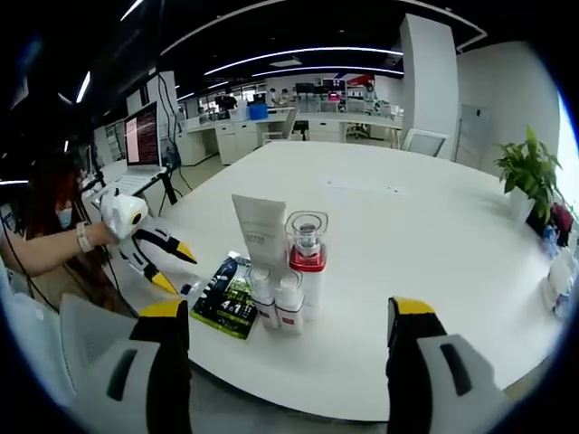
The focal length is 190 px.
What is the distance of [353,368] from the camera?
179 millimetres

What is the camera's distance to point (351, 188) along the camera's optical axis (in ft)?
1.866

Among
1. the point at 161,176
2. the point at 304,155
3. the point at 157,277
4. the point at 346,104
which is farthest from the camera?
the point at 346,104

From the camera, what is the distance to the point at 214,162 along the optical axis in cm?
342.1

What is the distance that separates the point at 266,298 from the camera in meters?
0.190

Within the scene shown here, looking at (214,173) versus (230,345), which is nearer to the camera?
(230,345)

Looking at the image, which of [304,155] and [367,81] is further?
[367,81]

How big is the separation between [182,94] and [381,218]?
631.2cm

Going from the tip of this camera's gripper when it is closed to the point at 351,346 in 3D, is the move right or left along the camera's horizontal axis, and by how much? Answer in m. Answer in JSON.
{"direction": "right", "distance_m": 0.075}

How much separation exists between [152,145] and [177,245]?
0.422 meters

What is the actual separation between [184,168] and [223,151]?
3.838 feet

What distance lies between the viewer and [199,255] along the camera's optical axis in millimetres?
380

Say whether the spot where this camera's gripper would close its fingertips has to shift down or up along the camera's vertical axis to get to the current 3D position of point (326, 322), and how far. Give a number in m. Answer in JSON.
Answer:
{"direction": "down", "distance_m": 0.098}

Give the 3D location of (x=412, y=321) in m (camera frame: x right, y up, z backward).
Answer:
(0.058, -0.049, -0.066)

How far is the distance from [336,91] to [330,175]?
465.6cm

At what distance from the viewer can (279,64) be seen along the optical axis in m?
4.182

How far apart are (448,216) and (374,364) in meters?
0.461

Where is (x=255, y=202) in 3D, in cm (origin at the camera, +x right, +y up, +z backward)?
(-3.0, 1.3, -17.7)

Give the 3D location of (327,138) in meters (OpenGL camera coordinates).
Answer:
(0.498, 0.996, -2.246)

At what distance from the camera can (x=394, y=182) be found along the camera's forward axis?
590 millimetres

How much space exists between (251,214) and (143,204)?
8.03 inches

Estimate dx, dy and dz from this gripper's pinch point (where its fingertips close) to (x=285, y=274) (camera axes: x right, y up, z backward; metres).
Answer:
(-0.014, -0.002, -0.058)

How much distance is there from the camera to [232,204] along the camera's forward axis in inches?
21.51

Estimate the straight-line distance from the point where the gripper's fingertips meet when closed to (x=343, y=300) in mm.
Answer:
179

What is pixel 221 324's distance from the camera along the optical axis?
248 millimetres

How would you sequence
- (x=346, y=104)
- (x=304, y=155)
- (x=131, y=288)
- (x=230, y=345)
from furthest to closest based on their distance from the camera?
(x=346, y=104) → (x=304, y=155) → (x=131, y=288) → (x=230, y=345)
